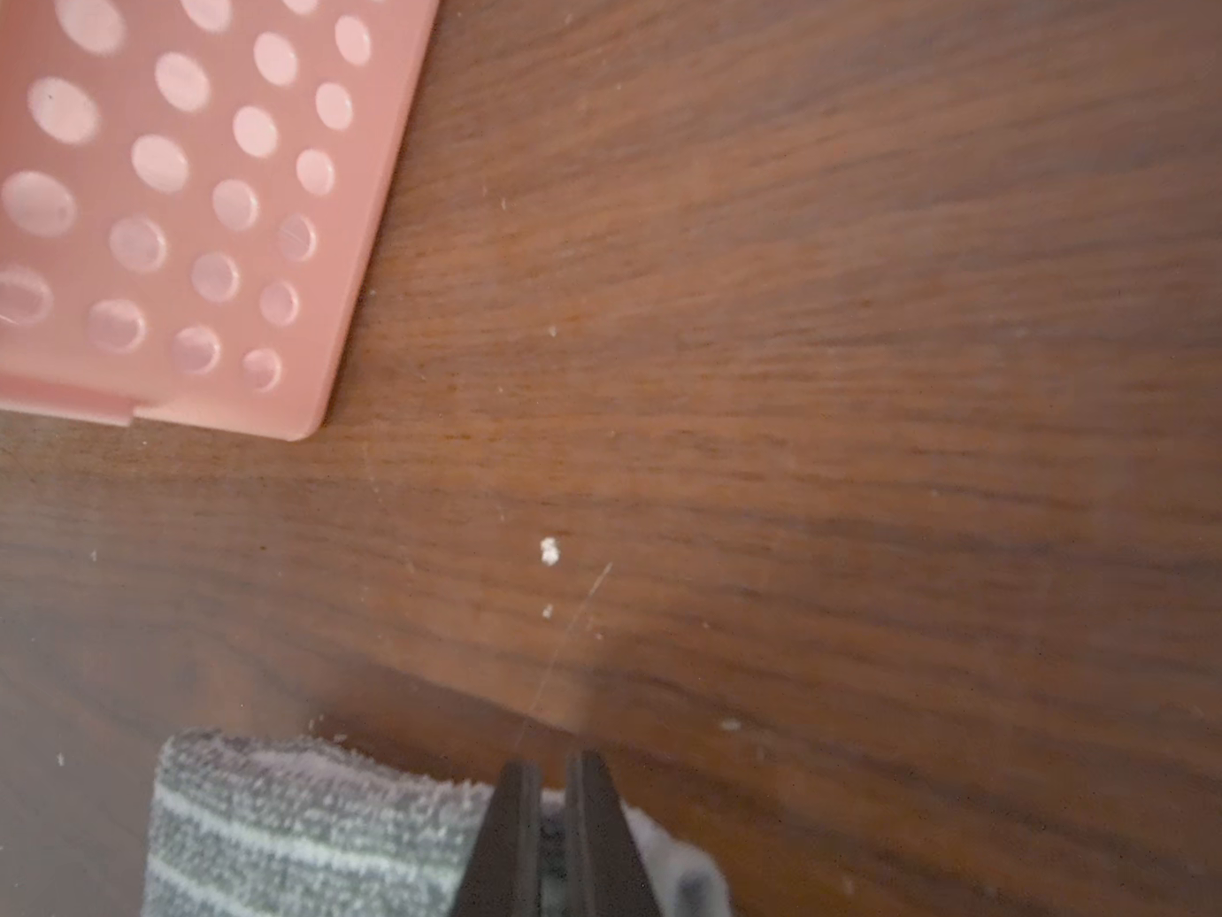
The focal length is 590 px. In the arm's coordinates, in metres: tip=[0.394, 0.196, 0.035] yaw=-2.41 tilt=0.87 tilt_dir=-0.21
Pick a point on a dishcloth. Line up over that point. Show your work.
Dishcloth: at (303, 854)
Where the gripper would land: (585, 764)
Gap right in the image ≈ -0.049 m
Gap up in the image ≈ -0.018 m
Image right, in the arm's axes = (cos(yaw), sin(yaw)) = (cos(-2.41), sin(-2.41)) = (-0.744, -0.668)
Image up, in the arm's axes = (-sin(yaw), cos(yaw)) = (0.668, -0.744)
Move = gap right × image right + gap up × image up = -0.049 × (-0.744, -0.668) + (-0.018) × (0.668, -0.744) = (0.024, 0.046) m
New position = tip + move = (0.394, 0.196) + (0.024, 0.046) = (0.418, 0.242) m
Distance to move = √(0.024² + 0.046²) = 0.052 m
Already lined up (within 0.02 m)? 0.052 ≥ 0.02, so no
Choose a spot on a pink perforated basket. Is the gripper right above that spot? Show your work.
Pink perforated basket: at (100, 191)
Where the gripper would land: (585, 764)
Gap right in the image ≈ -0.062 m
Gap up in the image ≈ 0.094 m
Image right, in the arm's axes = (cos(yaw), sin(yaw)) = (cos(-2.41), sin(-2.41)) = (-0.744, -0.668)
Image up, in the arm's axes = (-sin(yaw), cos(yaw)) = (0.668, -0.744)
Move = gap right × image right + gap up × image up = -0.062 × (-0.744, -0.668) + 0.094 × (0.668, -0.744) = (0.109, -0.029) m
New position = tip + move = (0.394, 0.196) + (0.109, -0.029) = (0.503, 0.167) m
Distance to move = √(0.109² + (-0.029)²) = 0.113 m
Lined up (within 0.02 m)? 0.113 ≥ 0.02, so no
